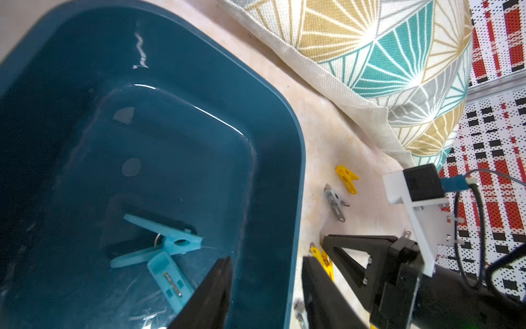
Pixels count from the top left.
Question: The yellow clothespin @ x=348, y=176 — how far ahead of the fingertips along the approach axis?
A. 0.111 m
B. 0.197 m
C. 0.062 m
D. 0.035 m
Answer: B. 0.197 m

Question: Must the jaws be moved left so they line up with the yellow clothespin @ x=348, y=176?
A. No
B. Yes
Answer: A. No

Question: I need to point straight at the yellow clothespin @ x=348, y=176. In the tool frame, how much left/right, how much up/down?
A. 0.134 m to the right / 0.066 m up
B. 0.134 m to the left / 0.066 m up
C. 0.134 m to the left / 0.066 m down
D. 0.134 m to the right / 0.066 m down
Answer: D. 0.134 m to the right / 0.066 m down

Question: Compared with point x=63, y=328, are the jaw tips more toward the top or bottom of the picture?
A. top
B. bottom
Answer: A. top

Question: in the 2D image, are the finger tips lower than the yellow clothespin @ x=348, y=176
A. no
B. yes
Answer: B. yes

